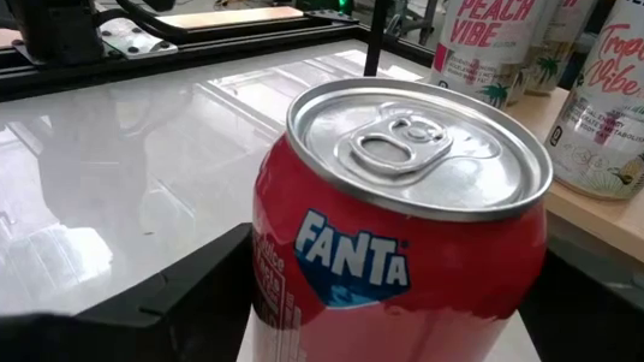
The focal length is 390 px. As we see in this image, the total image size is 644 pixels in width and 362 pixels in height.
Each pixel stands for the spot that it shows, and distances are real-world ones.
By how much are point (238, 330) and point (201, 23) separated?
504 millimetres

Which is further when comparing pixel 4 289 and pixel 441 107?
pixel 4 289

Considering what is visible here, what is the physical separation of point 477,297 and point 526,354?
149 millimetres

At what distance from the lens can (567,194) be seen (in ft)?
0.690

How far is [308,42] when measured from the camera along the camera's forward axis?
0.543m

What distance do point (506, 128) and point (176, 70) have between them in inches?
15.65

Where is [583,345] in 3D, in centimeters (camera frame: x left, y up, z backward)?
(-5.1, -3.2, -7.3)

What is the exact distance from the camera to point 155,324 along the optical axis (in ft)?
0.191

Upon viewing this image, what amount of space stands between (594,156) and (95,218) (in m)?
0.279

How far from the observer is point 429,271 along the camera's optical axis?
6.8cm

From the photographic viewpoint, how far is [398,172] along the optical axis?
75 millimetres

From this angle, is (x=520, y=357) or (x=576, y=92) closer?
(x=520, y=357)

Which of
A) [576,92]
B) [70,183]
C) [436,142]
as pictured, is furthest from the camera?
[70,183]

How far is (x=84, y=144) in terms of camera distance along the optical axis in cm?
29.1

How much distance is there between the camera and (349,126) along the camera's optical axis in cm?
8.8

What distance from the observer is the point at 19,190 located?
0.242 metres

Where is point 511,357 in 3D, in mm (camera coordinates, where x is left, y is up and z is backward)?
(-93, -86, -183)

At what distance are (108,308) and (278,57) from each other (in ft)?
1.517

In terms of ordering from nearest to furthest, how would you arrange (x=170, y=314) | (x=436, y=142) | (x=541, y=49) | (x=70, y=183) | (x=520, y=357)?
(x=170, y=314), (x=436, y=142), (x=520, y=357), (x=70, y=183), (x=541, y=49)

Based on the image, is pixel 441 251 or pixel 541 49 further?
pixel 541 49

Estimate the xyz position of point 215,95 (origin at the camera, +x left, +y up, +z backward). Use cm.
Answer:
(10.1, 8.2, -38.3)

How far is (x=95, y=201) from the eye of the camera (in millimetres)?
242
